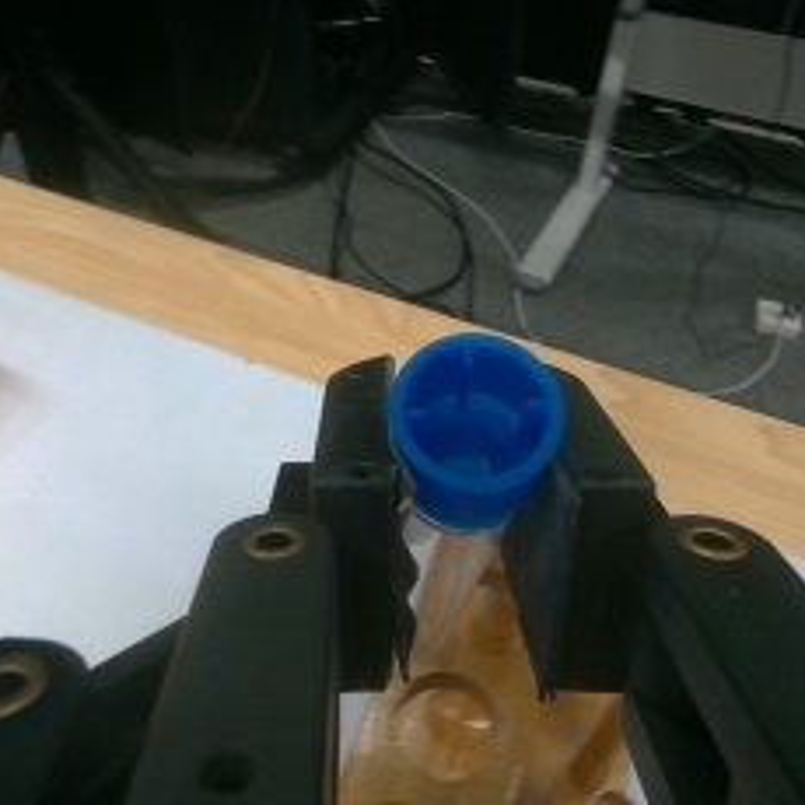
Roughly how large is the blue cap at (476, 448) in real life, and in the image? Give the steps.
Physical span ≈ 2.2 cm
Edges: (476, 334), (476, 530)
Apparent span = 530 − 334 = 196 px
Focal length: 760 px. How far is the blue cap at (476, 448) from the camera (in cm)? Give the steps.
Distance = focal length × physical span / apparent span = 760 × 2.2 / 196 = 8.5 cm
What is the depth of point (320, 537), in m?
0.071
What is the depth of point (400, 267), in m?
1.498
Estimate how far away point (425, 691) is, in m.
0.168
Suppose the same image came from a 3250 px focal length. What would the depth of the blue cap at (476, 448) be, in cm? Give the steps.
Distance = focal length × physical span / apparent span = 3250 × 2.2 / 196 = 36.5 cm
